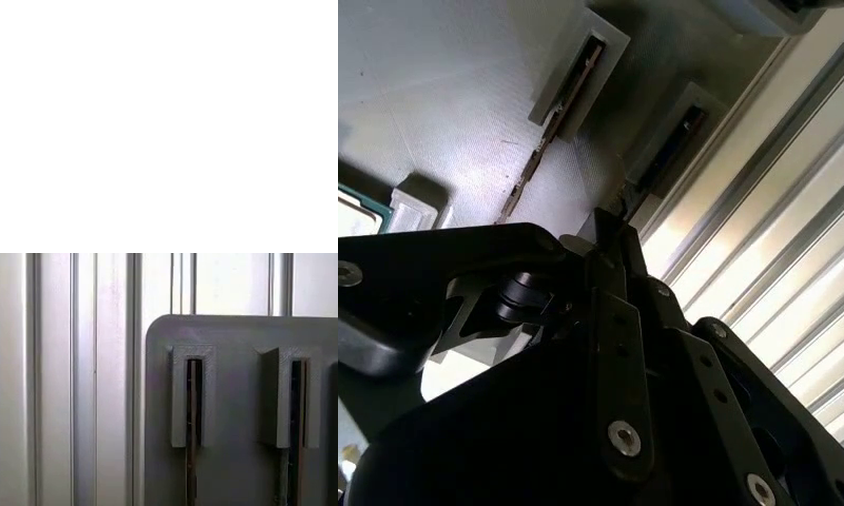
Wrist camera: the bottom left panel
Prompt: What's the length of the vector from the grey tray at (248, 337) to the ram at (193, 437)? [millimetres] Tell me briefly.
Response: Just about 46 millimetres.

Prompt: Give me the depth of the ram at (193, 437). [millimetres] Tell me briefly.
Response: Somewhere near 155 millimetres.

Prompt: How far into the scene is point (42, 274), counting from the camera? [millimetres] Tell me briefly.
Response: About 177 millimetres.

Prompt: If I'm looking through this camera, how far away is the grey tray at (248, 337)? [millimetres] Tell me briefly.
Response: Close to 173 millimetres.

